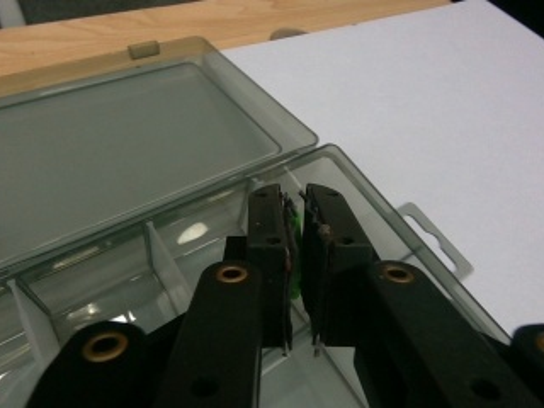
The distance of the open lid at pixel column 70, row 162 from the spot at pixel column 289, row 386 is about 0.151 metres.
The depth gap between the spot at pixel column 99, row 267 and the farther spot at pixel column 481, row 267 is 0.053 metres.
From the lens, the spot at pixel column 28, row 89 is about 0.206 metres away.
